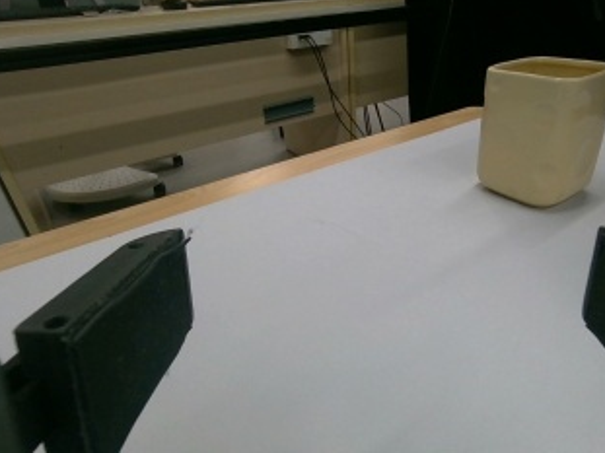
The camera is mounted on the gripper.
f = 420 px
the cream square cup at [547, 94], width
In mm, please. Roughly is fine.
Approximately 96 mm

Could you estimate how far the cream square cup at [547, 94] is from the camera? In mm, please. Roughly is fine.
Approximately 312 mm

